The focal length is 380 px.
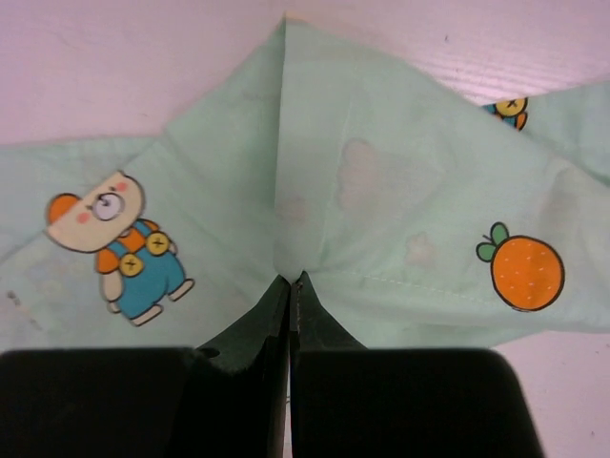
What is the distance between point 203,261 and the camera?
236 mm

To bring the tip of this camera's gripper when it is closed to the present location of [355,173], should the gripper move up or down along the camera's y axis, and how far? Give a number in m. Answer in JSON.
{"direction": "up", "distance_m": 0.052}

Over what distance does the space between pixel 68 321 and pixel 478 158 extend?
28.2 centimetres

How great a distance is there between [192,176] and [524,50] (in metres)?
0.19

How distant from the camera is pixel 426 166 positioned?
205mm

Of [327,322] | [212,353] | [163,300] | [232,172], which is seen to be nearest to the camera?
[212,353]

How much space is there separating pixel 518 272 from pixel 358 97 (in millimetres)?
132

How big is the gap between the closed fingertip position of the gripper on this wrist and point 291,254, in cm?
7.3

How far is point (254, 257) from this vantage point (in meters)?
0.23

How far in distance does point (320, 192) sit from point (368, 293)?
0.06 metres

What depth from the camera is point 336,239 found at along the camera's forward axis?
213mm

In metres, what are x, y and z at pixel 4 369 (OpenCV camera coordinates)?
(-0.026, 0.012, 0.033)

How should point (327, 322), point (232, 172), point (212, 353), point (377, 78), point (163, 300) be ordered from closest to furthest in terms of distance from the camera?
point (212, 353), point (327, 322), point (377, 78), point (232, 172), point (163, 300)

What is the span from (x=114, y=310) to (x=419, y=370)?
0.26 metres

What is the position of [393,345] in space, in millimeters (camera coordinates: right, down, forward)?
(52, 69, 227)

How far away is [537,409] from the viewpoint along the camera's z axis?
0.23m

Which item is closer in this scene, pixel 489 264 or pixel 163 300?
pixel 489 264

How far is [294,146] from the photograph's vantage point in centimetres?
21.1

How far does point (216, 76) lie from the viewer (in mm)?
212

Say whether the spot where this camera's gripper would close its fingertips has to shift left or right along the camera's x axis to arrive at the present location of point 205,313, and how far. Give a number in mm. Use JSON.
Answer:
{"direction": "left", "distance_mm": 60}

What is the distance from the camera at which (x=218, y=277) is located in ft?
0.78

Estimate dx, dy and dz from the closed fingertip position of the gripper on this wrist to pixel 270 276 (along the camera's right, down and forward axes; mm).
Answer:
(-17, 8, 83)

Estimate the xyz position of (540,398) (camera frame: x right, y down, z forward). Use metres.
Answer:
(0.144, 0.102, 0.229)

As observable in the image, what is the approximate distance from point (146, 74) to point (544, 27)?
0.707ft

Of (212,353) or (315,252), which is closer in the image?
(212,353)

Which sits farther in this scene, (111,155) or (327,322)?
(111,155)

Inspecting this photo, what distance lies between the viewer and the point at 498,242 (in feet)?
0.69
